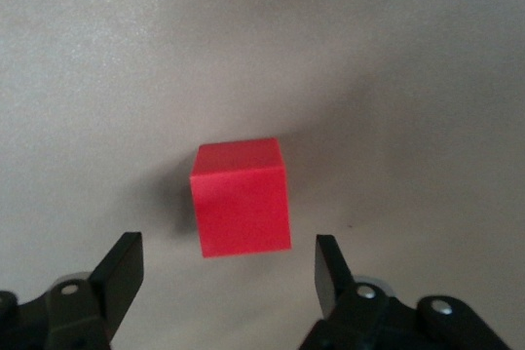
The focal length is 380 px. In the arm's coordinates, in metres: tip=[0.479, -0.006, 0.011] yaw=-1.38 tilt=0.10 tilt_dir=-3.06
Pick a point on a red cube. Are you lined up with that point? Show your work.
Red cube: pixel (237, 176)
Going straight down, the gripper lands at: (231, 238)
Error right in the image: about 0.006 m
Error up in the image: about 0.045 m
Image right, in the arm's axes = (cos(yaw), sin(yaw)) = (cos(-1.38), sin(-1.38)) = (0.190, -0.982)
Image up, in the arm's axes = (-sin(yaw), cos(yaw)) = (0.982, 0.190)
Move = error right * image right + error up * image up = 0.006 * (0.190, -0.982) + 0.045 * (0.982, 0.190) = (0.045, 0.003) m
Target = tip + move = (0.479, -0.006) + (0.045, 0.003) = (0.524, -0.003) m
Distance to move = sqrt(0.045^2 + 0.003^2) = 0.045 m
Lined up (within 0.02 m)? 0.045 >= 0.02, so no
